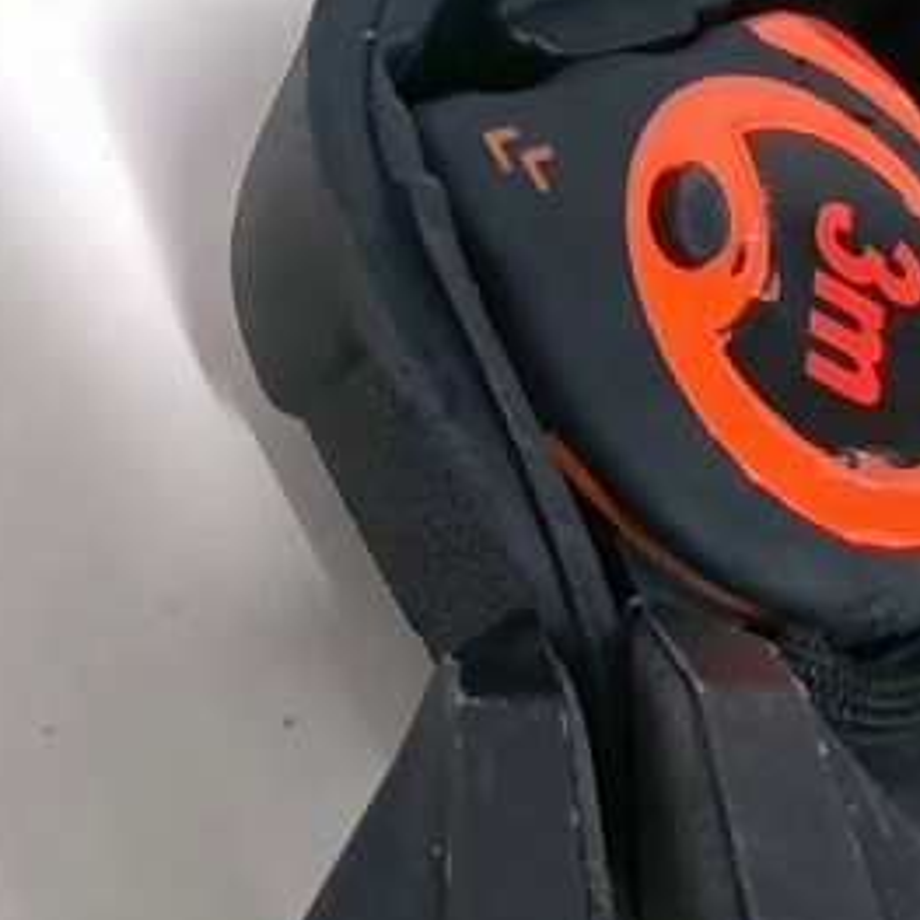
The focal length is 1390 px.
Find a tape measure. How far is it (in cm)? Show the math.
Position in the image: (753, 299)
Edges: (640, 54), (914, 629)
Size in pixels = √((914 - 640)² + (629 - 54)²) = 637 px
Physical size ≈ 5.3 cm
Depth = focal length · physical size / size in pixels = 1390 · 5.3 / 637 = 11.6 cm
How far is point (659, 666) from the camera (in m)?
0.087
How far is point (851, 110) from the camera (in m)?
0.123
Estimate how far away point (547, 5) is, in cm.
12.1
